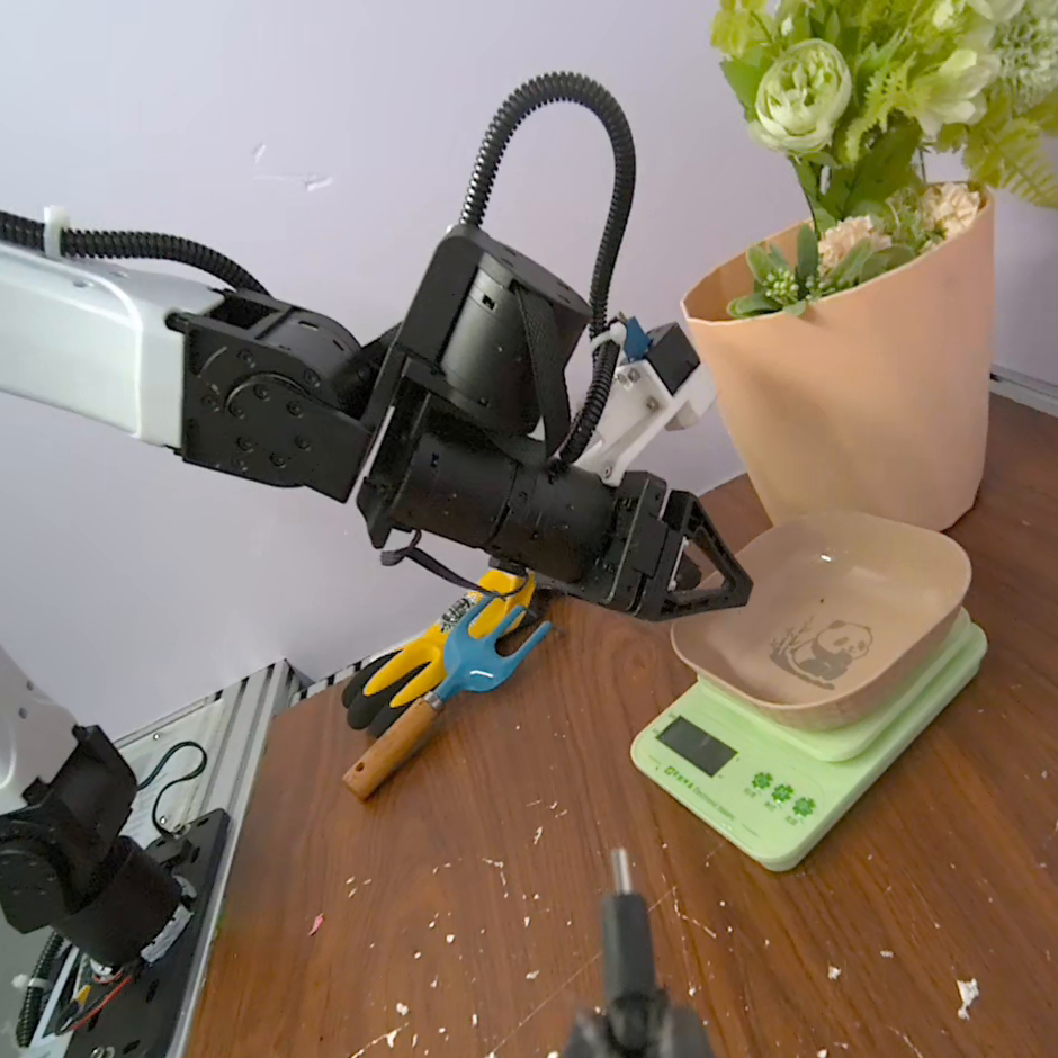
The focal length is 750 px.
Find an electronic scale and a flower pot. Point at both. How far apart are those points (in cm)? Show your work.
Electronic scale: pixel (765, 780), depth ~ 39.3 cm
Flower pot: pixel (855, 386), depth ~ 44.6 cm
Gap in the image plane ~ 21.6 cm
Depth gap = 44.6 - 39.3 = 5.3 cm
Straight-line distance = sqrt(gap in the image plane**2 + depth gap**2) = sqrt(21.6**2 + 5.3**2) = 22.2 cm
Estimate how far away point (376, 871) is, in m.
0.488
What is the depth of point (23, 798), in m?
0.423
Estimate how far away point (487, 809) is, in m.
0.491
